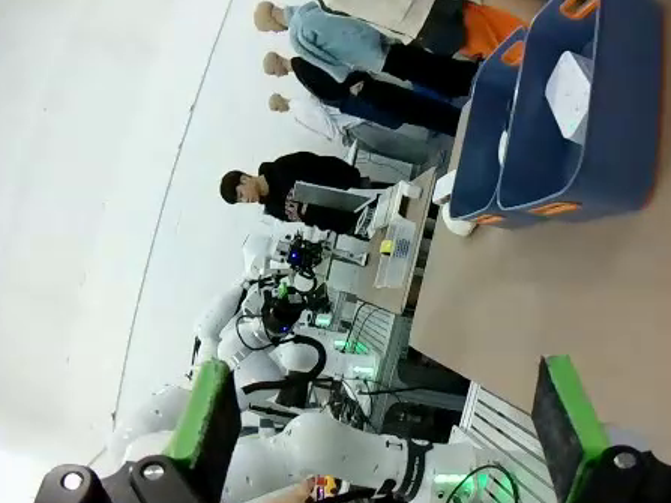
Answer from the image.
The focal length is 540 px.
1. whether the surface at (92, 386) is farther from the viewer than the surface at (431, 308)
yes
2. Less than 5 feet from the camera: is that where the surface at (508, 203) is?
yes
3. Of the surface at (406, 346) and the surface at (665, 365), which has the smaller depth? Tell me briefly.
Closer: the surface at (665, 365)
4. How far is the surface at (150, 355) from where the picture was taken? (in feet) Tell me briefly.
Close to 14.5 feet.
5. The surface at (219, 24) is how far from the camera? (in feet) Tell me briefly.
Around 14.9 feet.
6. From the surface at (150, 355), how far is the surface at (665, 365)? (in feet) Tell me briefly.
Looks like 14.8 feet.
